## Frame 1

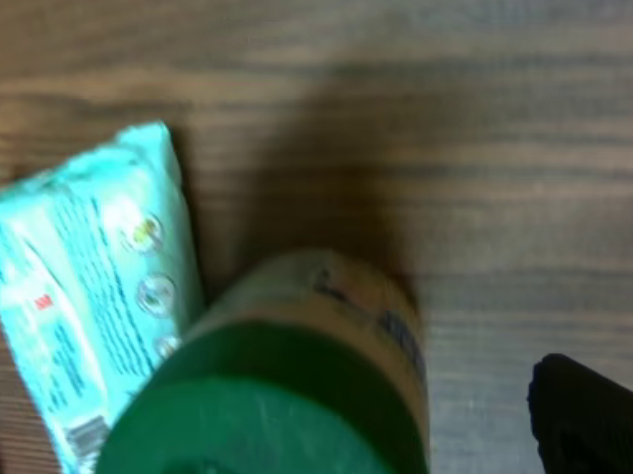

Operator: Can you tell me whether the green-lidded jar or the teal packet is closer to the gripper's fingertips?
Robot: The green-lidded jar.
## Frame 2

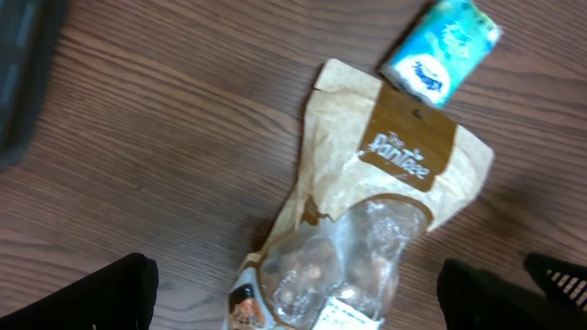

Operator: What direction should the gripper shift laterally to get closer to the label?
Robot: Right.
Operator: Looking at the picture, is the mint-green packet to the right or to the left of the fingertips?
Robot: Right.
